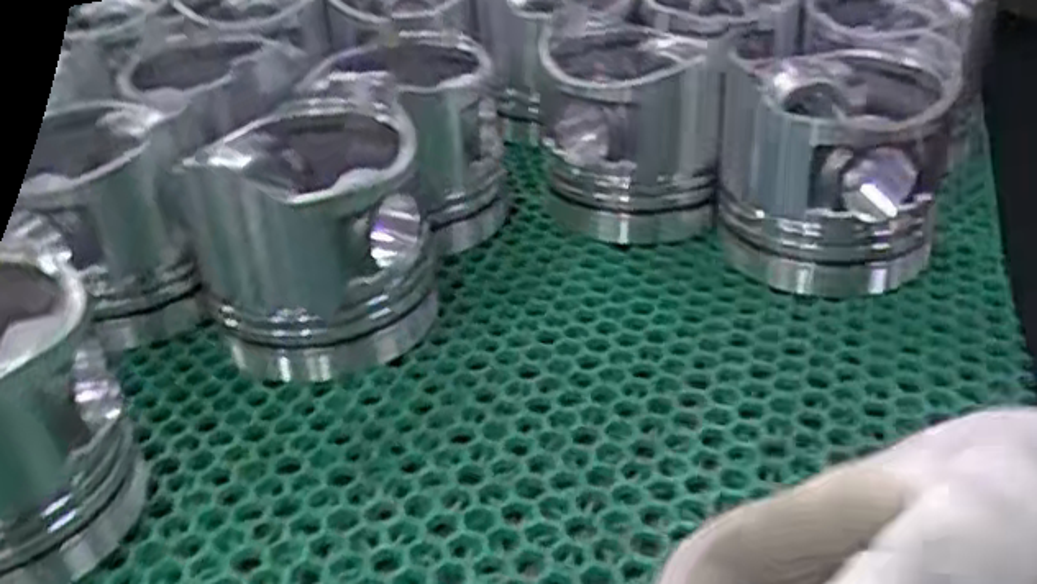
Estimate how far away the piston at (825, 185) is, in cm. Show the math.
Edges: (844, 48), (844, 296)
Physical size ≈ 10.9 cm
Apparent size = 296 - 48 = 248 px
Focal length ≈ 990 px
Depth = focal length * physical size / apparent size = 990 * 10.9 / 248 = 43.5 cm
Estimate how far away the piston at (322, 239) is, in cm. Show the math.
Edges: (305, 97), (305, 381)
Physical size ≈ 11.2 cm
Apparent size = 381 - 97 = 284 px
Depth = focal length * physical size / apparent size = 990 * 11.2 / 284 = 39.0 cm
